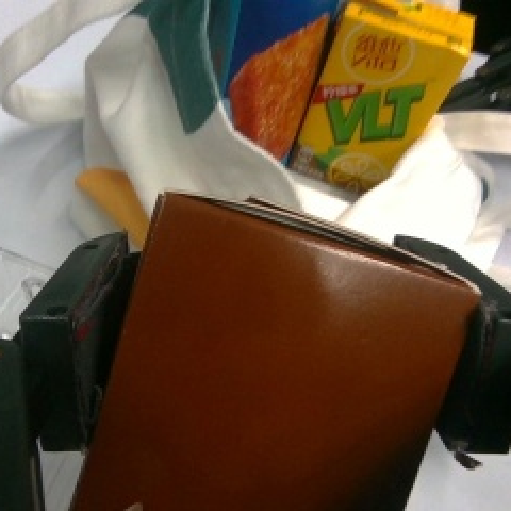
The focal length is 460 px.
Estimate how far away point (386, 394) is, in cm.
7.7
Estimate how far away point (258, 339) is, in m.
0.08
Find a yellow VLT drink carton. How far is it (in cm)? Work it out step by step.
Pixel: (401, 47)
Opposite edges: (323, 71), (435, 111)
Size in the image = sqrt((435 - 323)^2 + (111 - 71)^2) = 119 px
True size ≈ 6.2 cm
Depth = focal length * true size / size in the image = 460 * 6.2 / 119 = 24.0 cm
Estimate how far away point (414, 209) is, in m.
0.22
